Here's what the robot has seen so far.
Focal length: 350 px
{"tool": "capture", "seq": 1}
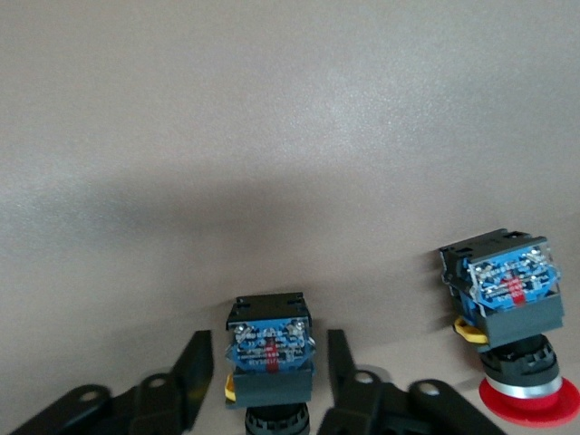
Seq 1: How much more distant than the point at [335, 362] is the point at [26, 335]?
3.5 centimeters

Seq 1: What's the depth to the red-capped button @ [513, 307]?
13.8 centimeters

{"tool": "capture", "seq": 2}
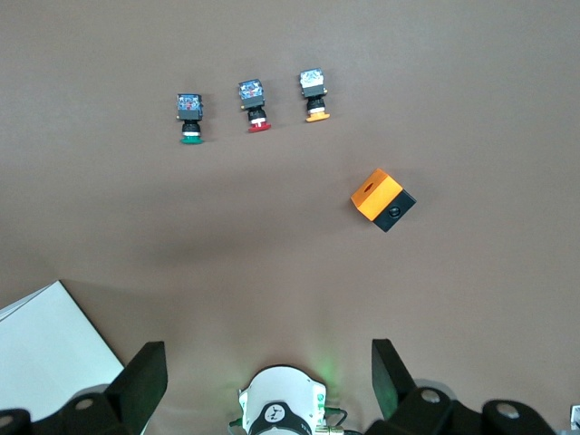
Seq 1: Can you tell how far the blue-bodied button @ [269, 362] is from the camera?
14.1 centimeters

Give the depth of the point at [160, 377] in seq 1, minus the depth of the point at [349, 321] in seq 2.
-59.2 centimeters

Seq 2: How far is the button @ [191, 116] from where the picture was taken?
56.3 centimeters

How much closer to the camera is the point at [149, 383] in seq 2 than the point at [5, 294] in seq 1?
2.8 centimeters

